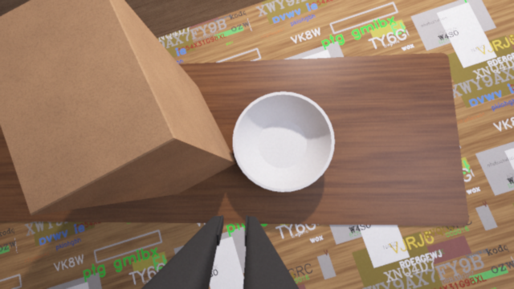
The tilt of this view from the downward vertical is 9°.
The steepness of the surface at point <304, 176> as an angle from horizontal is 55°.
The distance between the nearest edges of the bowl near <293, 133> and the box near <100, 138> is 0.005 m.
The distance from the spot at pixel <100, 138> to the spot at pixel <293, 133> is 0.217 m.
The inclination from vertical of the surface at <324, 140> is 34°.
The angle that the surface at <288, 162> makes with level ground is 1°.
